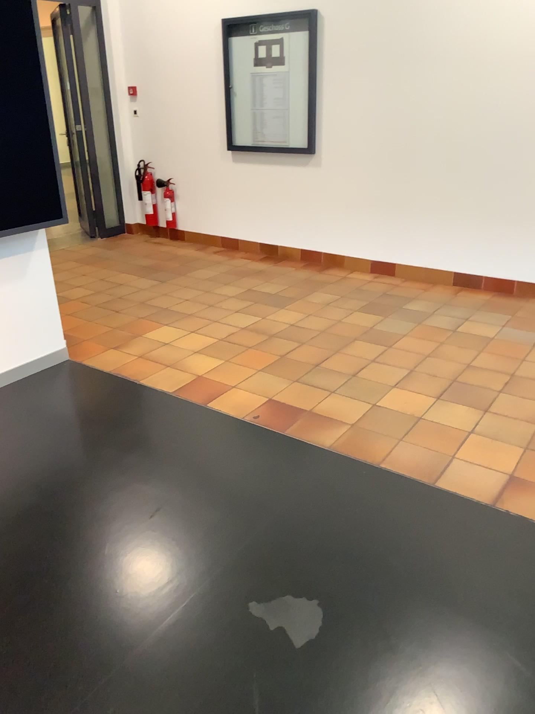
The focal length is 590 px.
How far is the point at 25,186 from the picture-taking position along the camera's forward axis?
2957 mm

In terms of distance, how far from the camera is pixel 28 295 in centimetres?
335

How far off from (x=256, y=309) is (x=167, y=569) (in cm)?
263

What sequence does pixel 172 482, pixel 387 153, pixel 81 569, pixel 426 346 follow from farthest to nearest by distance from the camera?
pixel 387 153, pixel 426 346, pixel 172 482, pixel 81 569

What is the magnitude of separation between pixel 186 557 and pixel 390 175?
384 cm

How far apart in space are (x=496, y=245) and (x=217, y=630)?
12.7ft

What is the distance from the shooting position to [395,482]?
247 cm

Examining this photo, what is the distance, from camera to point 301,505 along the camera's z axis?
2350 mm

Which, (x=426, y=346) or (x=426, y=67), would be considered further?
(x=426, y=67)

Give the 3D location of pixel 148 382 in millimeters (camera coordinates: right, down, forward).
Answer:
(-676, 187, 3365)

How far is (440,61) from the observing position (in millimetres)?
4434

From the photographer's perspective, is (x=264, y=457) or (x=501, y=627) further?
(x=264, y=457)

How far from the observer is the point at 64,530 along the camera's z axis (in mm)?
2219

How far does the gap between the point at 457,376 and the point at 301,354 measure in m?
0.94

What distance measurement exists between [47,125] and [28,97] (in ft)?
0.49

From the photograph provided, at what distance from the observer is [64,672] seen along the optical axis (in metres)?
1.68

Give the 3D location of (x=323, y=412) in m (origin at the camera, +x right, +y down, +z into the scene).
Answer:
(0.29, 0.33, 3.03)

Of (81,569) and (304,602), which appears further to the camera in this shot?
(81,569)

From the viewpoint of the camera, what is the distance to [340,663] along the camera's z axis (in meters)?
1.69

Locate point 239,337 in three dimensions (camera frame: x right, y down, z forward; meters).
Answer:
(-0.18, -0.08, 3.95)

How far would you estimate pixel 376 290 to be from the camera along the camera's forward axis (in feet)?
15.9

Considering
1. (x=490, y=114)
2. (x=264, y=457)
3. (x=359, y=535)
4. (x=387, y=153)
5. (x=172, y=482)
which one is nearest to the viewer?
(x=359, y=535)

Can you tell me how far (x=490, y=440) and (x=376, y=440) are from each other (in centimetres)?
52
